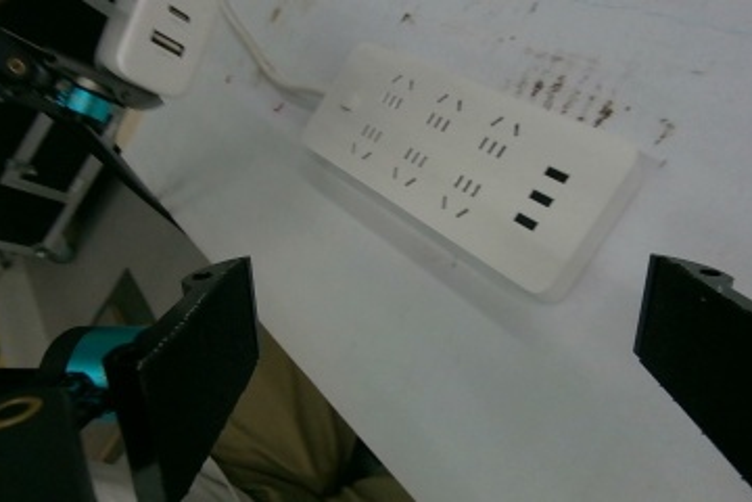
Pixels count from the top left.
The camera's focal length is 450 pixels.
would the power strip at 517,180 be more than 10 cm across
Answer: No
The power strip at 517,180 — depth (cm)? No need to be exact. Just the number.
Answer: 24
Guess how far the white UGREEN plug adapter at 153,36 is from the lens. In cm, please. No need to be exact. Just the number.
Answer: 18
